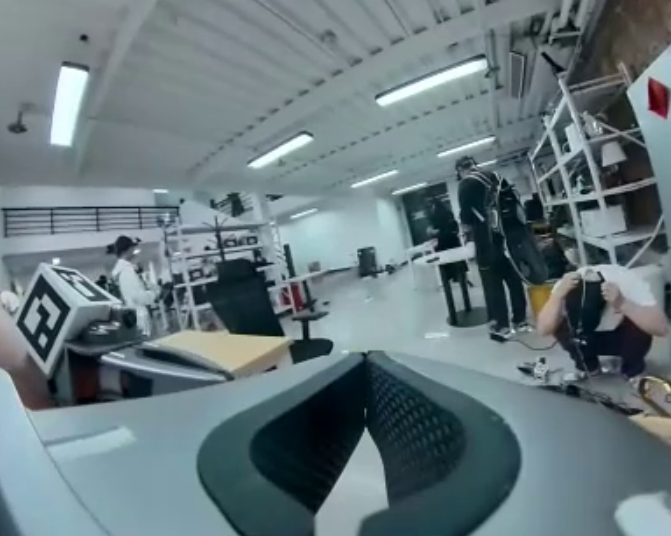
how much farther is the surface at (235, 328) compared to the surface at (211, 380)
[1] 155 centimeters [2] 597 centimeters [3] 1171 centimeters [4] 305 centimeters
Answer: 1
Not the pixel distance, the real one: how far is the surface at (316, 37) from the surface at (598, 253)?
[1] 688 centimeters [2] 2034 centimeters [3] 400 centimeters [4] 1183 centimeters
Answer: 3
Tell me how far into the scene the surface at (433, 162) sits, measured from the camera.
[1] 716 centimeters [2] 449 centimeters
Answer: 2
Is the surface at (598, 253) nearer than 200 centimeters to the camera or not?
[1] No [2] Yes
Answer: 1
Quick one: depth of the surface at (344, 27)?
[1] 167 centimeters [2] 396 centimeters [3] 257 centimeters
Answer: 1
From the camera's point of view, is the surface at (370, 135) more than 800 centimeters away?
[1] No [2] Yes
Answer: 1
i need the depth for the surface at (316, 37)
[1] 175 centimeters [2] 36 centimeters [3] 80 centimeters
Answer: 1
